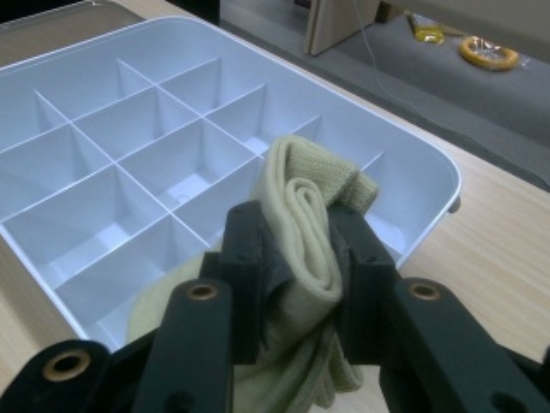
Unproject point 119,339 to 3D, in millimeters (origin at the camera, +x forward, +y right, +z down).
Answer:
(227, -97, 83)

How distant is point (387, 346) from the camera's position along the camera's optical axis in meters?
0.07

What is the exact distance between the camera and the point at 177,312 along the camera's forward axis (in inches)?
2.42

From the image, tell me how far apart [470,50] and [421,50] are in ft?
0.69

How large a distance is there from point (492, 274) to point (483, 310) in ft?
0.12

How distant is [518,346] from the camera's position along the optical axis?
0.26 metres

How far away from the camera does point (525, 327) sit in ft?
0.89

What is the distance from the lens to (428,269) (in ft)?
0.96

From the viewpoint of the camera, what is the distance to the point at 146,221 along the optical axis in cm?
26.7

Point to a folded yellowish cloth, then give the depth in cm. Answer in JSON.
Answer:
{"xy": [301, 226], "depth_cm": 9.0}

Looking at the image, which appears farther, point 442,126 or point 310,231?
point 442,126

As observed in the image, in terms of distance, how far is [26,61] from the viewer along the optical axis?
11.01 inches

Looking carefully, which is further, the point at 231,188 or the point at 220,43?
the point at 220,43

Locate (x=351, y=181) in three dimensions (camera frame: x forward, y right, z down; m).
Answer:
(0.107, 0.021, -0.007)

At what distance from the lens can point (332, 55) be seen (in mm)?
1692

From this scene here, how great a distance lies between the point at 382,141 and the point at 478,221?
0.401ft

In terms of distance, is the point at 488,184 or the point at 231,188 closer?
the point at 231,188

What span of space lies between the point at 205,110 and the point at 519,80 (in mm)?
1830
